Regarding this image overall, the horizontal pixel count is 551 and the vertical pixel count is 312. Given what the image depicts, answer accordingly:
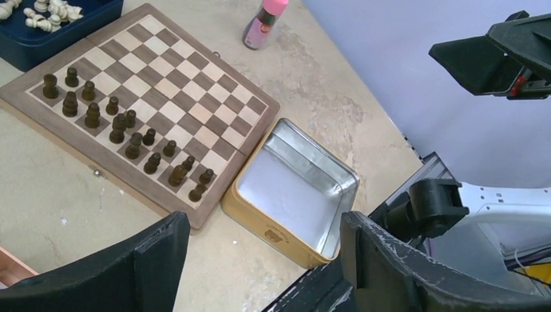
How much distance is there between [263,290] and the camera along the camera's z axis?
1.553 ft

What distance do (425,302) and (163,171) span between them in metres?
0.43

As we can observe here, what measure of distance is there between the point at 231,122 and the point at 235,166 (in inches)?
3.06

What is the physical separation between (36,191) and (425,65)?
0.77m

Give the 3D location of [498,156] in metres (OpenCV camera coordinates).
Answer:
(0.495, 0.000, 0.737)

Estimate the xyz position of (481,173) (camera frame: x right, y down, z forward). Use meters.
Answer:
(0.481, 0.041, 0.776)

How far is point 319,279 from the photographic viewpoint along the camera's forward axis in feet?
1.70

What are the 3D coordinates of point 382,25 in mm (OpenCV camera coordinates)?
(257, -315, 818)

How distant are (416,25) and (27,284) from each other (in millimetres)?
845

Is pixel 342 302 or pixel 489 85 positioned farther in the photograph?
pixel 342 302

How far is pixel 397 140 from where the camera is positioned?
2.649ft

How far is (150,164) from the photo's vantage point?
17.43 inches

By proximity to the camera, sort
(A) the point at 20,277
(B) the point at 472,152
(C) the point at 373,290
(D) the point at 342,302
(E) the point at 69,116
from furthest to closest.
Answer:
1. (B) the point at 472,152
2. (D) the point at 342,302
3. (E) the point at 69,116
4. (A) the point at 20,277
5. (C) the point at 373,290

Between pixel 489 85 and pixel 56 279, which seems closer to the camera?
pixel 56 279

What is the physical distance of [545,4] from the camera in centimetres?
59.6

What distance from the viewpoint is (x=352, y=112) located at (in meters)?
0.77

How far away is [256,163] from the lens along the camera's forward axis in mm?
568

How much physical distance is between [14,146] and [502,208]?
26.97 inches

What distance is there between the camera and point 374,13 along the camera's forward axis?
822mm

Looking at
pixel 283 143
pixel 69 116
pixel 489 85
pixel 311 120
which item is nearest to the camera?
pixel 489 85

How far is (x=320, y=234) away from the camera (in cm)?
56.1

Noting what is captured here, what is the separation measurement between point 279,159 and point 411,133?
43.8 cm

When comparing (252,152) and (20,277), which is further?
(252,152)
